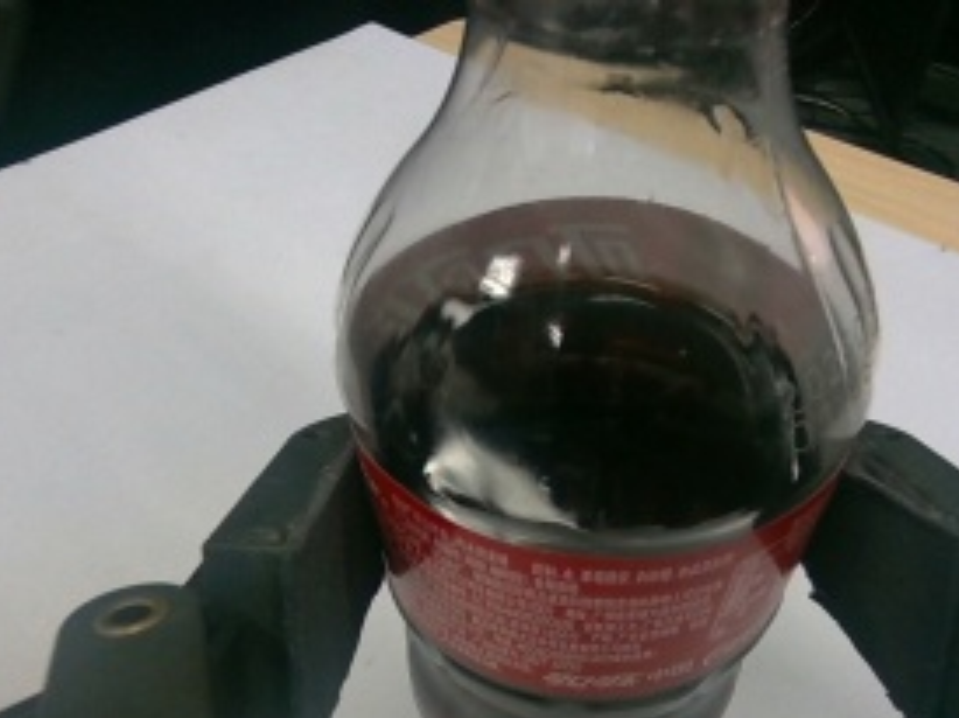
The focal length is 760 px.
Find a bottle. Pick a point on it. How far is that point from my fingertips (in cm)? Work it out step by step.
Where the fingertips would meet: at (583, 464), depth ≈ 11.2 cm
Bottle: at (610, 302), depth ≈ 6.5 cm
Ahead = object depth - fingertip depth = 6.5 - 11.2 = -4.7 cm
Right of the fingertips ≈ -0.1 cm
Down from the fingertips ≈ -1.6 cm
Straight-line distance = sqrt(ahead^2 + right^2 + down^2) = sqrt((-4.7)^2 + (-0.1)^2 + (-1.6)^2) = 5.0 cm
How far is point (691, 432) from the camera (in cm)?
6.6
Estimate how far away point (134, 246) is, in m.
0.361
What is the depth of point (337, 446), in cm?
9.0
